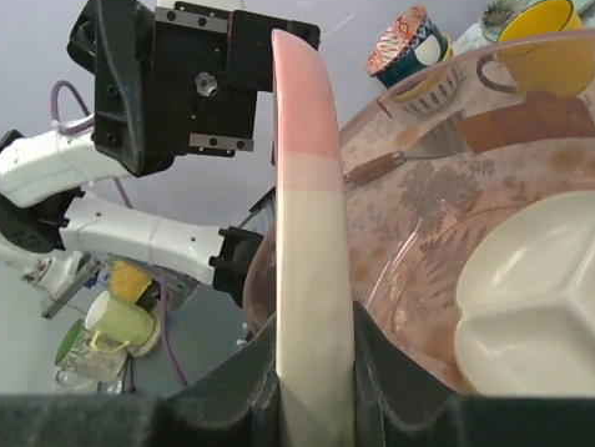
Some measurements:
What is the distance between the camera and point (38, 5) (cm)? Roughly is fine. 74 cm.
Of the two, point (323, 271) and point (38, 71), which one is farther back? Point (38, 71).
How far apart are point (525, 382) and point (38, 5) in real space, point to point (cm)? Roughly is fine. 80 cm.
